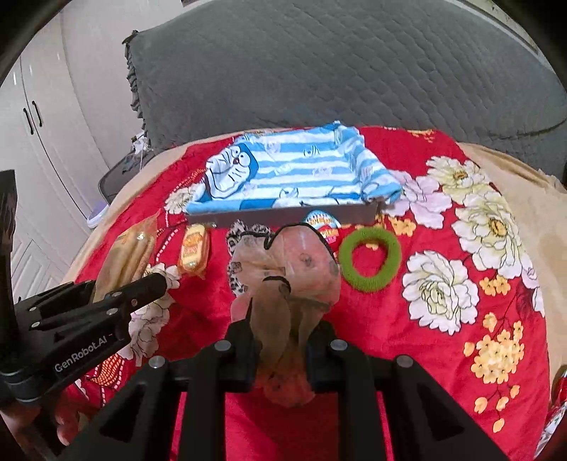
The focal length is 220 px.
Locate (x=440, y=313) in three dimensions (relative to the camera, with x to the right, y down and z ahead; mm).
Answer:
(170, 71, 182)

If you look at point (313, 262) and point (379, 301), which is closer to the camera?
point (313, 262)

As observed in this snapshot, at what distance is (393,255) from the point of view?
22.0cm

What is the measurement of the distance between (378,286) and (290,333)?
16.1 cm

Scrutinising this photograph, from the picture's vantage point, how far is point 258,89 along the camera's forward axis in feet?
1.83

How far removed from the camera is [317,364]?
7.1 cm

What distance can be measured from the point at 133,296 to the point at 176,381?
0.08 metres

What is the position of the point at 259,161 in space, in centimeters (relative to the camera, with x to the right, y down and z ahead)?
(-5.2, -19.4, 46.2)

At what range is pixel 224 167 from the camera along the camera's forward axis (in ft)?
1.41

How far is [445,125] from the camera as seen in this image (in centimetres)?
48.3

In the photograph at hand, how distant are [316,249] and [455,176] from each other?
397mm

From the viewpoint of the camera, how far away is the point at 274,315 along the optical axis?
86mm

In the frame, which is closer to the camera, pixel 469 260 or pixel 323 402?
pixel 323 402

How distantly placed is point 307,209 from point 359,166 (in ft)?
0.43

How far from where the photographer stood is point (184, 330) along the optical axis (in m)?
0.23

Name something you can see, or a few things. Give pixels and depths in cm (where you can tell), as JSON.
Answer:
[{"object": "grey quilted pillow", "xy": [319, 71], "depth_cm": 49.0}, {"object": "leopard-print scrunchie", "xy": [236, 238]}, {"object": "green hair ring", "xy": [370, 261]}, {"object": "sheer pink scrunchie", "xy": [289, 262], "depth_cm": 10.1}]

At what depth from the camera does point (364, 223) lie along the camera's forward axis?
0.30 metres

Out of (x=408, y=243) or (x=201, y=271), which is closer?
(x=408, y=243)
